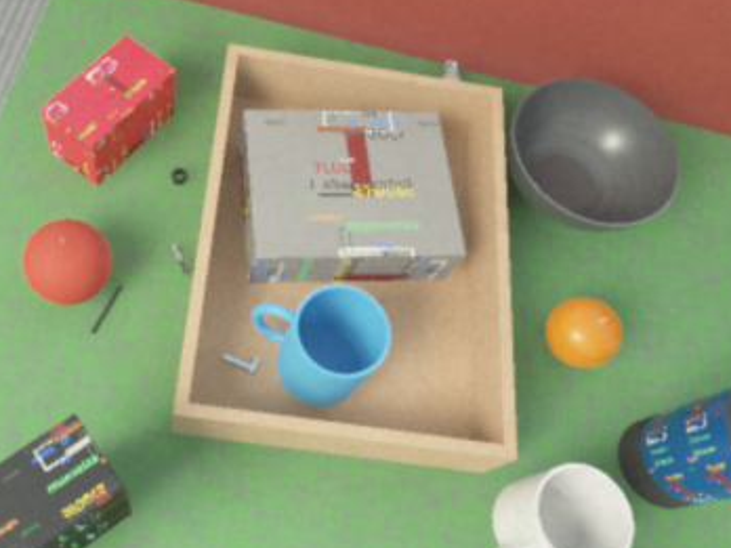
Work out how far the box at <110, 110> is from the camera's viewpoint. (in mm) No need to be exact.
Answer: 705 millimeters
Depth of the mug at <330, 341> from the viewer, in mm? No need to be exact.
Answer: 745 millimeters
Is the point at <452, 139> less than 400 millimeters from the camera?
Answer: No
How far into the scene is the point at <290, 152>, counting from the camera, in mm? No need to be exact.
Answer: 752 millimeters
camera distance: the point at <295, 51> less than the point at <276, 320>?
Answer: No
Find the distance between the point at <238, 160> and the camera. (in mm) No need to be exact.
Answer: 806 millimeters
farther from camera: the point at <500, 431> or the point at <639, 108>?
Answer: The point at <639, 108>
